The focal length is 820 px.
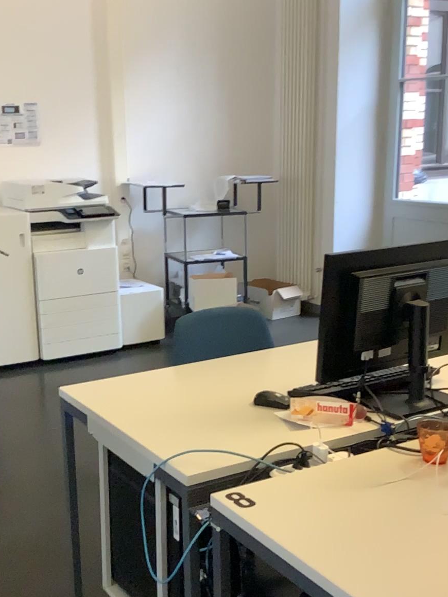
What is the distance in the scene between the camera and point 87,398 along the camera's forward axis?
2.39m

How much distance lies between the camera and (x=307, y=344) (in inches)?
119

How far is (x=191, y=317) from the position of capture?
118 inches

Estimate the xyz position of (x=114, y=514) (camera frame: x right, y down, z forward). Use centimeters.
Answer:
(-32, 63, 236)

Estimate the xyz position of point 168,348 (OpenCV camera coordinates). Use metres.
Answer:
(-0.20, 0.18, 2.92)

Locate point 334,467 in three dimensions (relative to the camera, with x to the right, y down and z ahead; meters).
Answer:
(0.26, 0.40, 1.93)

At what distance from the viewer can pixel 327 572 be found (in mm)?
1467

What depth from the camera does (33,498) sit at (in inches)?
133

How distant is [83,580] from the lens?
265 centimetres

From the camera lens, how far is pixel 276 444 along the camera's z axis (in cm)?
205

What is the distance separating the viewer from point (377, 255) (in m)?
2.25

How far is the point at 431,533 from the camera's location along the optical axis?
160 centimetres
